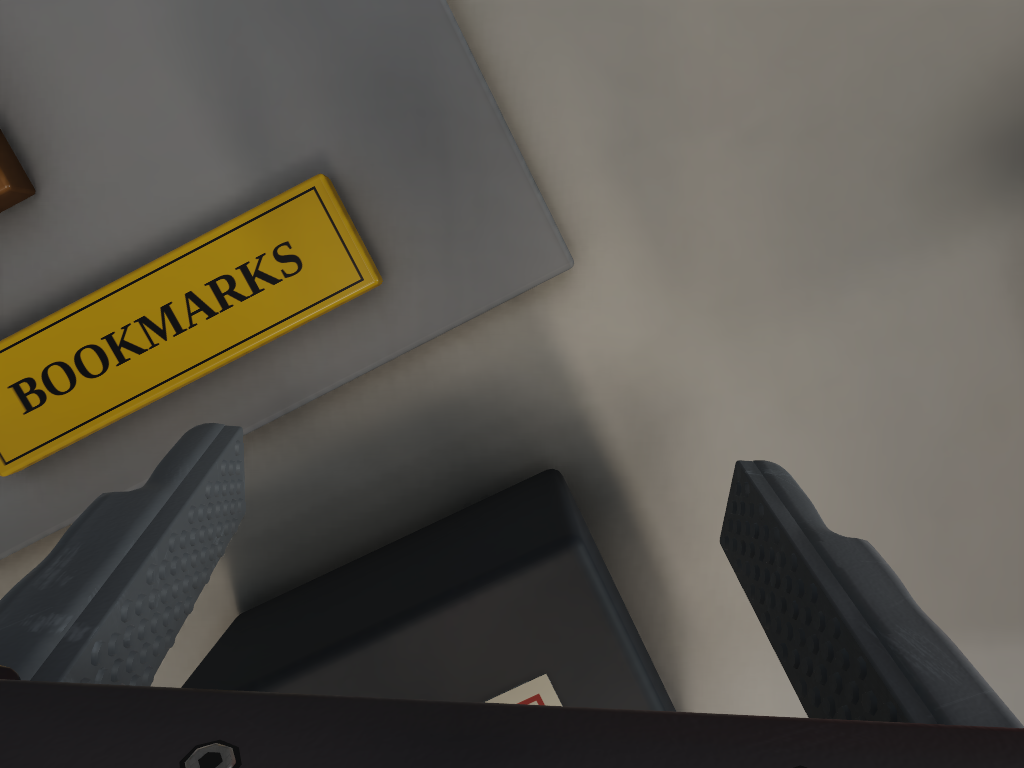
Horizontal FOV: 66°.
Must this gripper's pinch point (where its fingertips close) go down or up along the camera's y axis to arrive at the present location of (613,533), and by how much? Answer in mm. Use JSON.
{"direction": "down", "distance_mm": 29}

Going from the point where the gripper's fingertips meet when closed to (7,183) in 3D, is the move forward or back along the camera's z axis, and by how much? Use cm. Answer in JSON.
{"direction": "forward", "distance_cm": 6.2}

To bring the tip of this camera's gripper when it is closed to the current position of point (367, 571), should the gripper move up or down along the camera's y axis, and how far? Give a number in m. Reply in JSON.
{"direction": "down", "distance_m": 0.036}

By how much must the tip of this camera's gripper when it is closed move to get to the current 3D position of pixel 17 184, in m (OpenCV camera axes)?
(-0.138, -0.079, 0.066)

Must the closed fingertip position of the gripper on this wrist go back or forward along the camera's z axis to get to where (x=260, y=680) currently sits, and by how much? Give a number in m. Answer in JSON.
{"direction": "forward", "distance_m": 0.030}

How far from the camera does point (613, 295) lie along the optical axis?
0.254m

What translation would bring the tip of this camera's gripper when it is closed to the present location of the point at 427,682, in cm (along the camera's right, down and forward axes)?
(-1.6, 5.1, 2.8)

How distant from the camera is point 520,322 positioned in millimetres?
255

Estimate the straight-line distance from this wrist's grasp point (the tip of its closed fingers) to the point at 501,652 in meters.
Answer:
0.052

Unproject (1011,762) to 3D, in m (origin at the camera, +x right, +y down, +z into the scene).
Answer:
(0.046, 0.035, 0.072)

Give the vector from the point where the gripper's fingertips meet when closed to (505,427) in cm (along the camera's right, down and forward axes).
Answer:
(0.2, -0.7, 9.7)

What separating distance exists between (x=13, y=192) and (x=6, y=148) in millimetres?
15

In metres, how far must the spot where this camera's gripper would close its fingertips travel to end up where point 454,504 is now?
0.103

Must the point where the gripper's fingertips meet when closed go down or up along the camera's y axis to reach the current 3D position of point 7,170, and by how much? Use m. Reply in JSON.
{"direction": "up", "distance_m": 0.082}

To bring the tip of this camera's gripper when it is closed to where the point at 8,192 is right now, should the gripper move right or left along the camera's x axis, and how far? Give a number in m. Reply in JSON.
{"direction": "left", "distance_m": 0.140}

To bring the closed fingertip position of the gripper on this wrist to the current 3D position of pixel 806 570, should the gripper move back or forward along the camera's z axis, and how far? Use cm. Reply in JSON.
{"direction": "back", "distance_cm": 3.7}

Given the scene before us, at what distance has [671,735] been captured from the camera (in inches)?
2.83

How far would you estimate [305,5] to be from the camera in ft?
0.762
